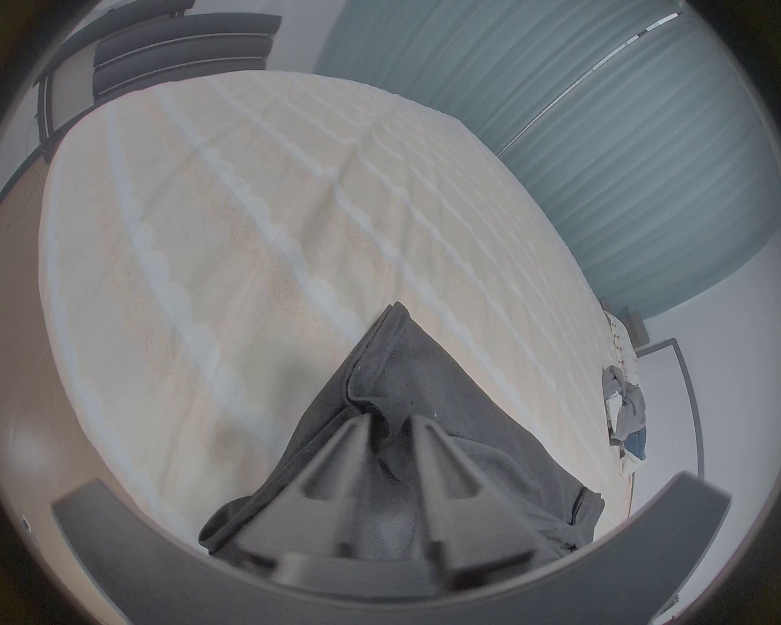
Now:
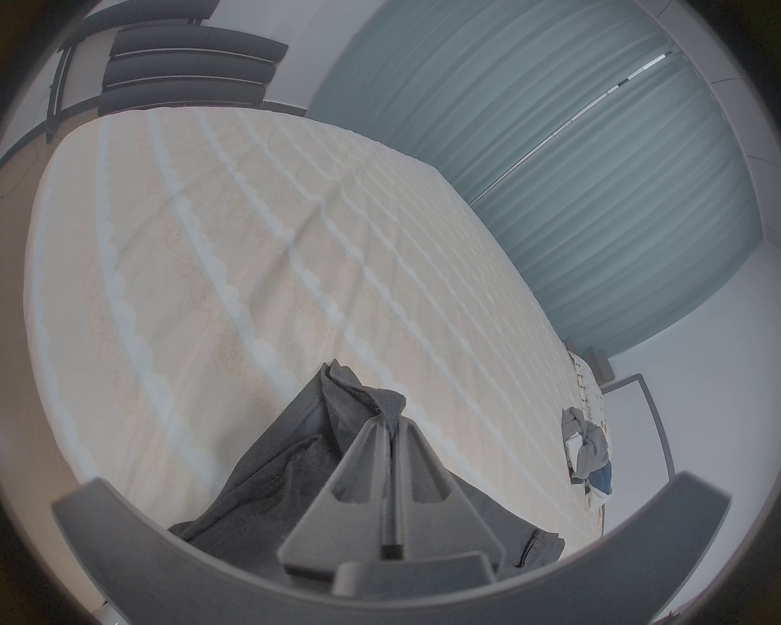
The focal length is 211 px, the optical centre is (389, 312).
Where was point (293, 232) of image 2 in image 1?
[334, 171]
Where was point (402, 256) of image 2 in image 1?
[446, 198]
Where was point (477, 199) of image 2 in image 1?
[504, 150]
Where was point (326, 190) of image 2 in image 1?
[358, 135]
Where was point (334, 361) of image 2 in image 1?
[397, 302]
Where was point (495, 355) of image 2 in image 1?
[543, 304]
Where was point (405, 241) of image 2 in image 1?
[445, 184]
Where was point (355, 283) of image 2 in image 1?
[405, 222]
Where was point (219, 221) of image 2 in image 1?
[253, 165]
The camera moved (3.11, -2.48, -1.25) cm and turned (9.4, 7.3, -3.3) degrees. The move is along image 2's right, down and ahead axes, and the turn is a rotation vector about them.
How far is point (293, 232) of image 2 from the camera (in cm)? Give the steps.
Match in image 1: (334, 171)
Lens distortion: too large to triangulate
Estimated depth ≈ 20.0 cm
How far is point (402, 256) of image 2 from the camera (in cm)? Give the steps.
Match in image 1: (446, 198)
Lens distortion: too large to triangulate
Estimated depth ≈ 31.8 cm
